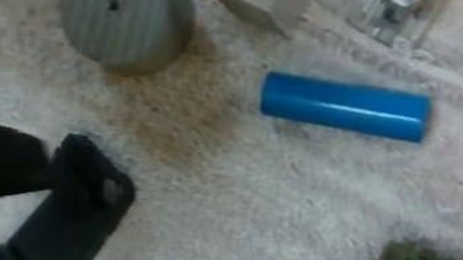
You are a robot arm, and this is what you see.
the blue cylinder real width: 17 millimetres
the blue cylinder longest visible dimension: 65 millimetres
